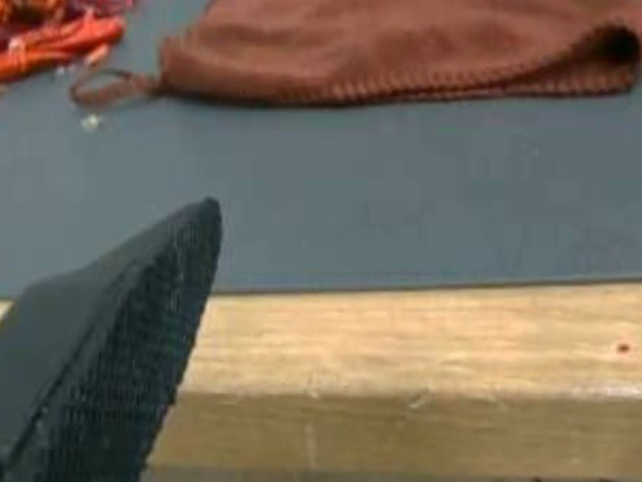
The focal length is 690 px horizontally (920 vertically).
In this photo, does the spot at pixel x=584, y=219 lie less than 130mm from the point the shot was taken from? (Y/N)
N

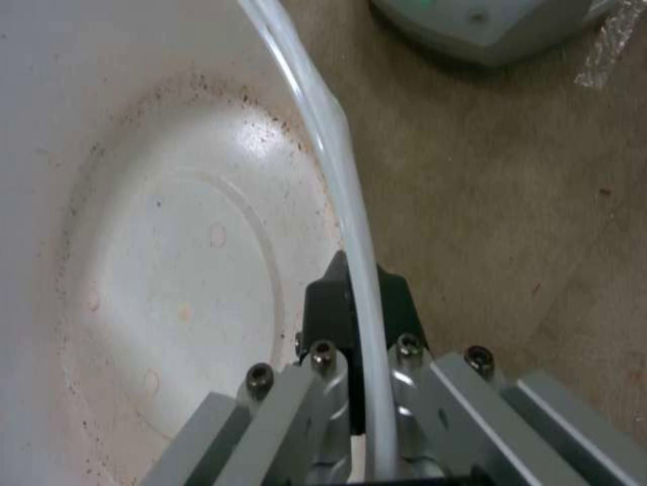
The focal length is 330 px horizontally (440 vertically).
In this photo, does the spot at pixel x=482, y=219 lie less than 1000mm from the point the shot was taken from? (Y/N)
Y

